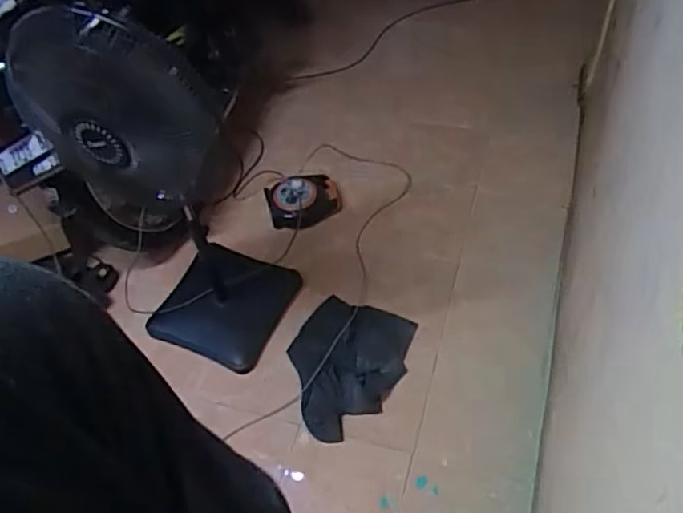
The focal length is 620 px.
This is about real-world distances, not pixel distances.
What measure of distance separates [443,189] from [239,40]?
83.2cm

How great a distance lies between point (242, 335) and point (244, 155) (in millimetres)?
662

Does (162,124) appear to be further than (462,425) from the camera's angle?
No

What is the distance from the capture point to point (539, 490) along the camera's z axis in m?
1.45

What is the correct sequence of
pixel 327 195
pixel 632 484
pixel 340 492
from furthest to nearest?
pixel 327 195
pixel 340 492
pixel 632 484

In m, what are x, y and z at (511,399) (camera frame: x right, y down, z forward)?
(0.441, 0.370, 1.605)

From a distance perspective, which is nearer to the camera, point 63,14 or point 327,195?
point 63,14

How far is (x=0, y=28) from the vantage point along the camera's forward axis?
131.2 cm

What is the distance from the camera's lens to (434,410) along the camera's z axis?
161.0cm

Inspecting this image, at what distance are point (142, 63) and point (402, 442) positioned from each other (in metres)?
1.07

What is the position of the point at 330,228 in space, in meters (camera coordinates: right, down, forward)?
(-0.034, -0.087, 1.940)

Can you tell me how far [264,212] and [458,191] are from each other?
26.68 inches

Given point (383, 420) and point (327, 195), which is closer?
point (383, 420)

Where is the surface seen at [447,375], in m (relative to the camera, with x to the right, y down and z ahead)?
(0.285, 0.319, 1.664)

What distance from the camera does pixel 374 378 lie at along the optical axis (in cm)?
165.9

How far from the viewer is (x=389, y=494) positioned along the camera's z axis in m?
1.49

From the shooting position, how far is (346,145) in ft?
7.06

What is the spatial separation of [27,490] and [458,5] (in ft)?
8.69

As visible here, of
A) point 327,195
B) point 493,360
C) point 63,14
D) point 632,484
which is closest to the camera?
point 63,14

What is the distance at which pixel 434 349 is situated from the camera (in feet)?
5.62

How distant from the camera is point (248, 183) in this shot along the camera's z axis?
2065mm

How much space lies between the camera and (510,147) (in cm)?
221.1

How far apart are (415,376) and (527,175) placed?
89.5 cm
